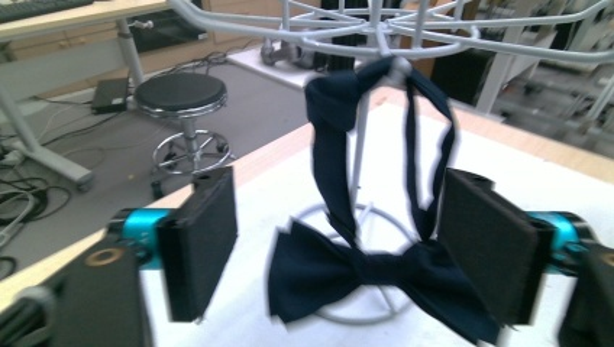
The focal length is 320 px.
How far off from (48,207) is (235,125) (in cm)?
92.3

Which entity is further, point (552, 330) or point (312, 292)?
point (552, 330)

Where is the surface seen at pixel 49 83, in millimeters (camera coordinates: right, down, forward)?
(-1155, -407, 1399)

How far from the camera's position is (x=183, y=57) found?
8.034ft

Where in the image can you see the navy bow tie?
(377, 279)

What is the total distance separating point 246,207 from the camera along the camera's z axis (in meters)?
0.344

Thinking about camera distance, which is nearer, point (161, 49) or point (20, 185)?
point (20, 185)

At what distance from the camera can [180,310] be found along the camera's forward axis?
76mm

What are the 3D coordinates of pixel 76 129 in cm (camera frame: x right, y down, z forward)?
(-124.9, -24.0, 168.5)

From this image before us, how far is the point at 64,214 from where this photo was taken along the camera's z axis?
1.199 meters

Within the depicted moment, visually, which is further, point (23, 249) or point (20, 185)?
point (20, 185)

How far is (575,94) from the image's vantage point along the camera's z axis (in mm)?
2169

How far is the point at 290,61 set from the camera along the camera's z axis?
2.468 meters

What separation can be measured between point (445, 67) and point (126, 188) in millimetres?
1924

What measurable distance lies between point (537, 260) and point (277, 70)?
8.153 feet

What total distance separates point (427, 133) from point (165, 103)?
0.862 m

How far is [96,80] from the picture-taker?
208.0 cm

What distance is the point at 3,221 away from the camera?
1146 millimetres
